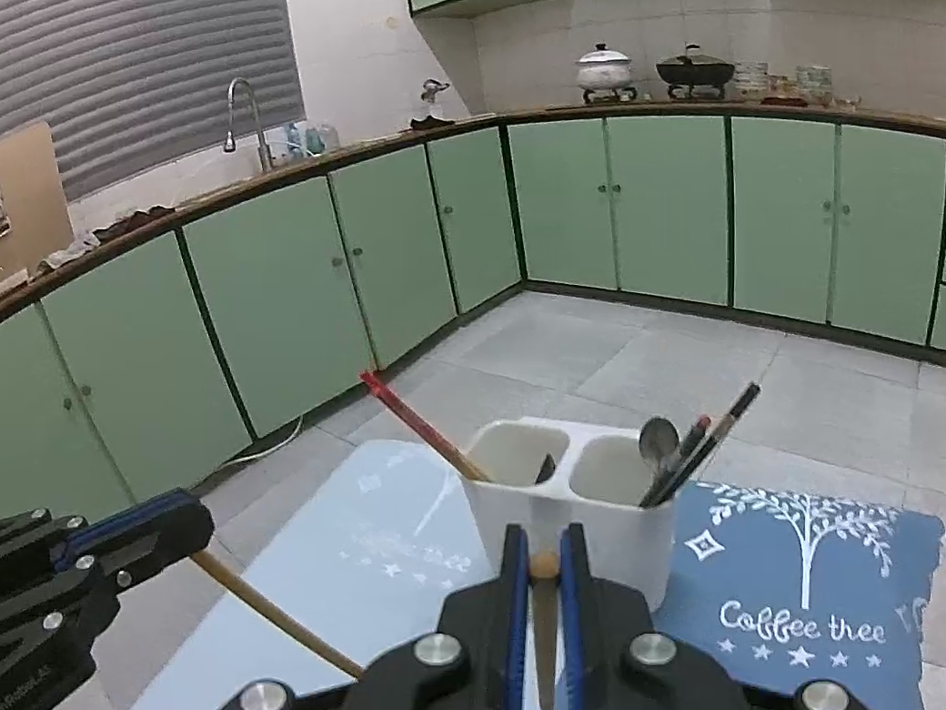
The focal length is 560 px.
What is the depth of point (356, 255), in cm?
166.5
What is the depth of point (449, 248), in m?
2.031
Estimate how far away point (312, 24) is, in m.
1.773
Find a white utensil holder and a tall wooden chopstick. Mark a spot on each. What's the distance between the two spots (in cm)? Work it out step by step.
White utensil holder: pixel (598, 482), depth ~ 39.2 cm
Tall wooden chopstick: pixel (441, 445), depth ~ 34.3 cm
Offset in the image plane ~ 10.6 cm
Depth offset = 39.2 - 34.3 = 4.9 cm
Straight-line distance = sqrt(offset in the image plane**2 + depth offset**2) = sqrt(10.6**2 + 4.9**2) = 11.7 cm
